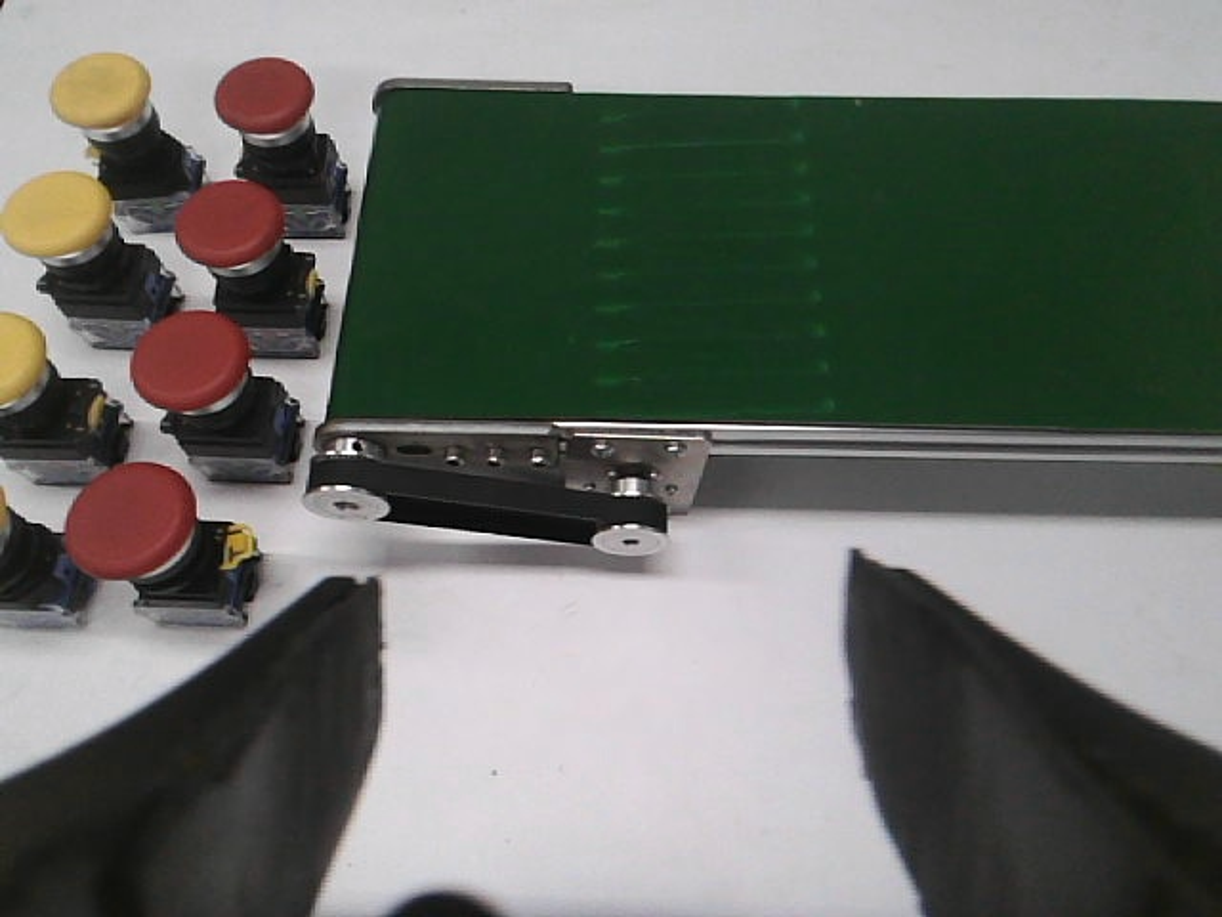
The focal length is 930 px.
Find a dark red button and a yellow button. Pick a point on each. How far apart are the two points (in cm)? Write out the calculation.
Dark red button: pixel (128, 524), depth: about 28.9 cm
Yellow button: pixel (100, 94), depth: about 36.6 cm
Difference in the image plane: about 16.5 cm
Depth difference = 36.6 - 28.9 = 7.7 cm
Distance = sqrt(difference in the image plane^2 + depth difference^2) = sqrt(16.5^2 + 7.7^2) = 18.2 cm
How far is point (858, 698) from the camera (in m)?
0.117
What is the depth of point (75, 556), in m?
0.285
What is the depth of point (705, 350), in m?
0.324
